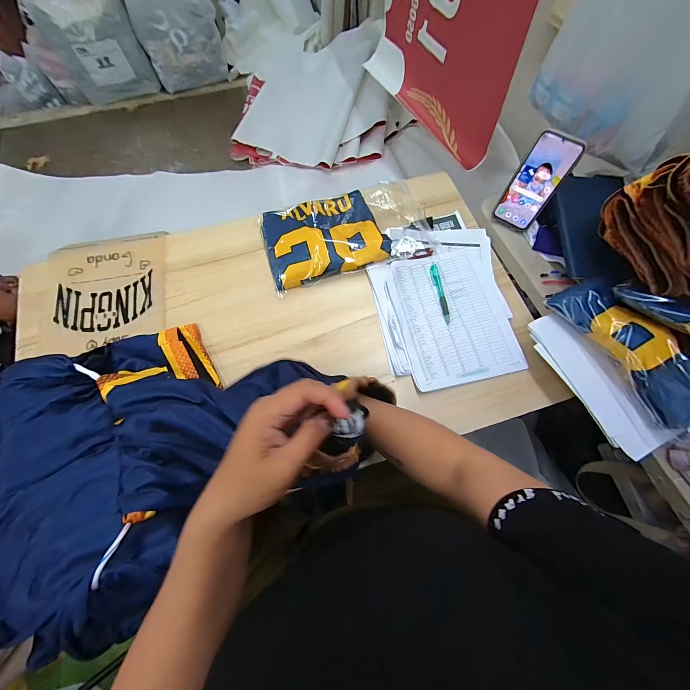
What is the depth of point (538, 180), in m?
0.550
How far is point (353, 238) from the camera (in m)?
0.622
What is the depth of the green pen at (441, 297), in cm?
60.4
